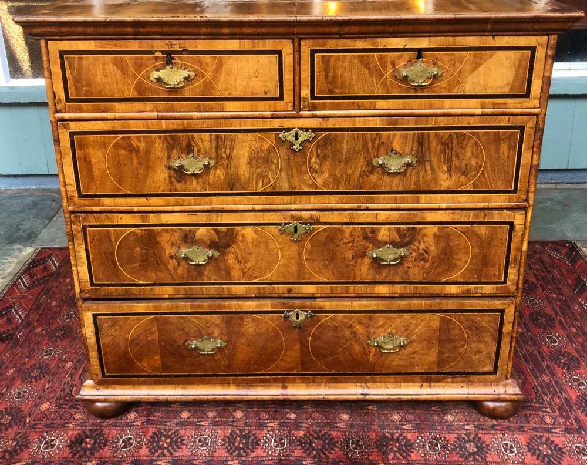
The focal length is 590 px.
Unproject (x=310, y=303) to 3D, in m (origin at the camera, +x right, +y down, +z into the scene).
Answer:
(0.05, 0.21, 1.71)

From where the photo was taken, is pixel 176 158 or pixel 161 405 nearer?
pixel 176 158

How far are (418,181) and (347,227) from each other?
226 millimetres

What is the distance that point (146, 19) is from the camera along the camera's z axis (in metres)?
1.37

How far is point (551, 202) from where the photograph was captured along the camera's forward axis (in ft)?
11.0

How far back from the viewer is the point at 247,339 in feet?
5.79

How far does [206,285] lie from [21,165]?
2303 mm

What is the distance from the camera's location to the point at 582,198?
339 cm

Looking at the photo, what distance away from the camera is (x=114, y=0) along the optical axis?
1.67 m

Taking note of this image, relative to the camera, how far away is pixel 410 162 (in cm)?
153

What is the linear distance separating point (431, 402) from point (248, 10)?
1.30 metres

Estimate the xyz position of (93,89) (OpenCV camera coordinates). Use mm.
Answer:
(-495, -354, 1461)

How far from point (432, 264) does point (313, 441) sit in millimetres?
631

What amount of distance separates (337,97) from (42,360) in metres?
1.43

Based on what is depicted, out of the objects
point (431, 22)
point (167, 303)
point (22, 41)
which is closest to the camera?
point (431, 22)

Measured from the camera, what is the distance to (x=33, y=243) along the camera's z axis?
2.99 meters

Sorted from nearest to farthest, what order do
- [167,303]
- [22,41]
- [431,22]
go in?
[431,22] < [167,303] < [22,41]

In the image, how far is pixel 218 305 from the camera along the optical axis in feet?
5.62

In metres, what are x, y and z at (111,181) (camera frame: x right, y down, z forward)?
(-0.48, -0.14, 1.56)

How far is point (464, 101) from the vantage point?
1474mm

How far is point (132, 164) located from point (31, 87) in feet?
6.74

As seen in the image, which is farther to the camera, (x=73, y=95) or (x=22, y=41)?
(x=22, y=41)

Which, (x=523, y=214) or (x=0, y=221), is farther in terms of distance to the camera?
(x=0, y=221)
